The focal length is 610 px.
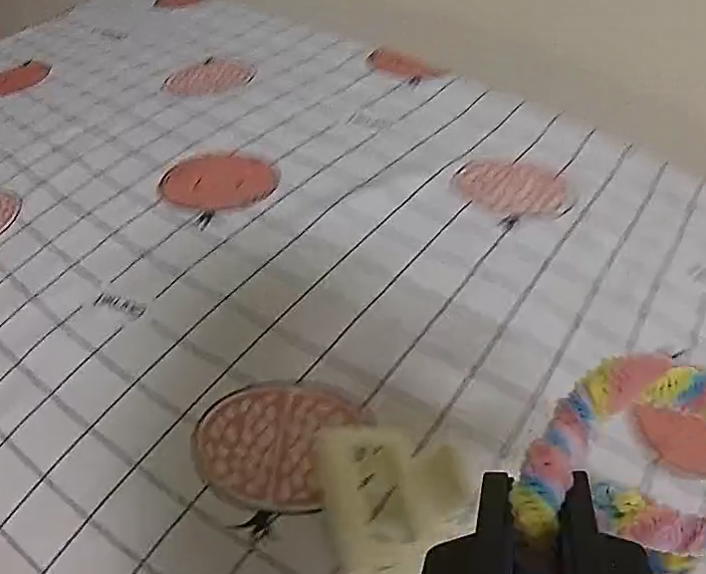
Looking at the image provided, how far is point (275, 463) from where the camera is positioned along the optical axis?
0.214m

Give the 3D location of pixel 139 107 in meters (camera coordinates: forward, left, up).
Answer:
(0.397, 0.154, 0.123)

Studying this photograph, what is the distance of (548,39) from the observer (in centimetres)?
38.4

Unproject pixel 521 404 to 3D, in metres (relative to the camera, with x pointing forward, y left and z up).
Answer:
(0.232, -0.066, -0.046)

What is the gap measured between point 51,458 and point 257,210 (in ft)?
0.531

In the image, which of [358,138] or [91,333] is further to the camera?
[358,138]

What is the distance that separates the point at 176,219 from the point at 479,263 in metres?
0.157

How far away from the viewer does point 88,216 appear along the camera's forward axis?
12.25 inches

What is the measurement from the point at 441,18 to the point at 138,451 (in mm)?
360

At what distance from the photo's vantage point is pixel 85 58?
0.464 metres

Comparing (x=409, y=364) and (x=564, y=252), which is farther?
(x=564, y=252)

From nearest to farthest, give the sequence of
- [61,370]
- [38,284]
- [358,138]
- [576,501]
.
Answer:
[576,501], [61,370], [38,284], [358,138]

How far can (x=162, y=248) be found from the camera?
0.964ft

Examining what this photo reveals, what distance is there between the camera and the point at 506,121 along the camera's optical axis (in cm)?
39.4

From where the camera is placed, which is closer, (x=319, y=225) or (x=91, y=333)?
(x=91, y=333)

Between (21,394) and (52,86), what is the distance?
29.7cm

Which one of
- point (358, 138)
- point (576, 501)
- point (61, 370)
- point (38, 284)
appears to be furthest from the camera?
point (358, 138)

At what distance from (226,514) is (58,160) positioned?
0.856ft

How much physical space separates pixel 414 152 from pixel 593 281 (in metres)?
0.136

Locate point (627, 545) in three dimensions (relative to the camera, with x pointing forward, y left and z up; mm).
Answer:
(85, -43, -42)

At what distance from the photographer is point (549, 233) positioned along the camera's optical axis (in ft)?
1.019

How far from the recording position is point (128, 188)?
0.330m

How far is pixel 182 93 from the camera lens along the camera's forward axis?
0.410 metres
